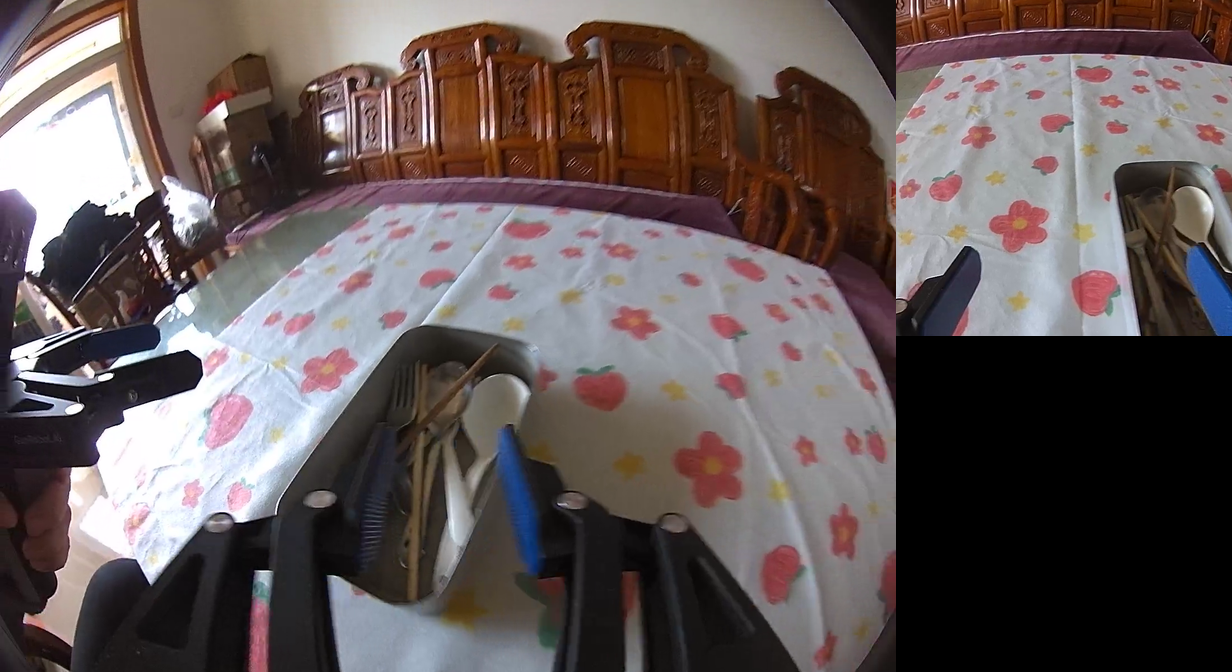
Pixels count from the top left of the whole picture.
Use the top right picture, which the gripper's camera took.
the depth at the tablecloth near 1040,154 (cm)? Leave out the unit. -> 40.5
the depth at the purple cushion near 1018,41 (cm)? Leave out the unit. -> 105.7
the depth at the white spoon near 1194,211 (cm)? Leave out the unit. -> 29.7
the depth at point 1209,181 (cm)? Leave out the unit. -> 29.9
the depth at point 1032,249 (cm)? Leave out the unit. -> 29.6
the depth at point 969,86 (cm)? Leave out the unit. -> 56.4
